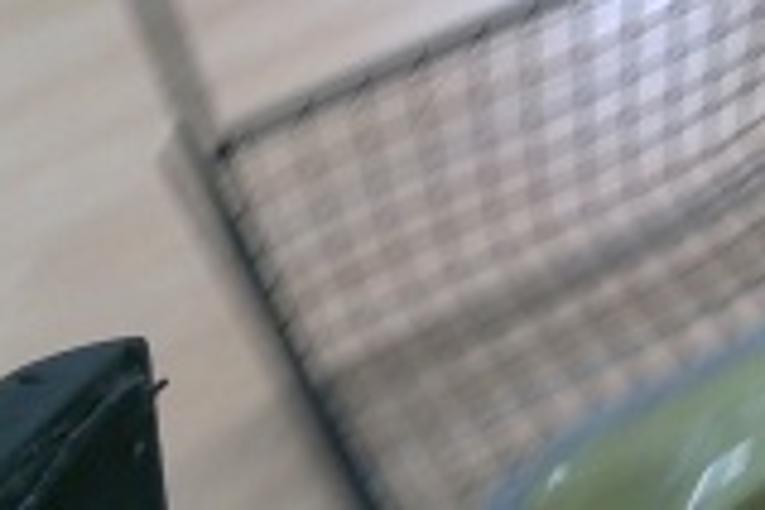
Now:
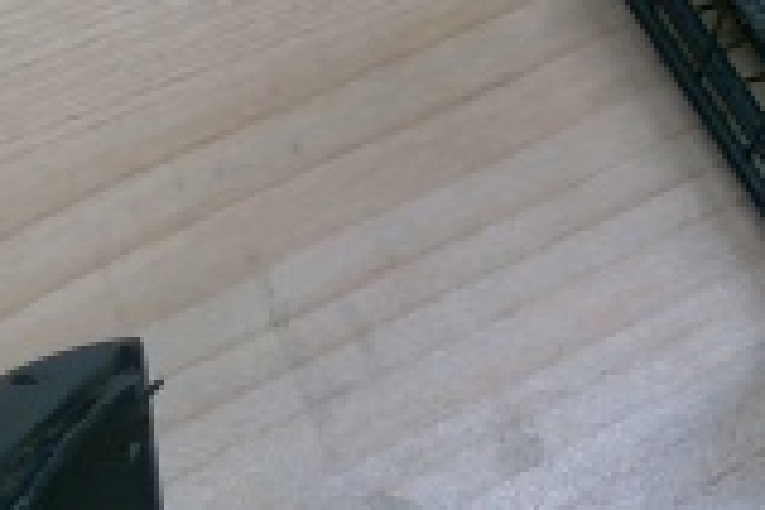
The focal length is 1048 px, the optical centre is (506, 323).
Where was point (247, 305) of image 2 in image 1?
out of view
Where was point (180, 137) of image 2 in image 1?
out of view
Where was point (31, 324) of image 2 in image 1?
out of view
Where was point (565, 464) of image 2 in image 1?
out of view
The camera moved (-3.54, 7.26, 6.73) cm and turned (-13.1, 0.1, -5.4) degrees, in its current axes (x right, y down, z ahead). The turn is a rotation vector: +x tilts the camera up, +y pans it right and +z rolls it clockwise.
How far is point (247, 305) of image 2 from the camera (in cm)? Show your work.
Same point in image 1: out of view, so can't triangulate
Depth ≈ 13.9 cm
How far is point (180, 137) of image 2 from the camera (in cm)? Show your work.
Same point in image 1: out of view, so can't triangulate
Depth ≈ 15.0 cm
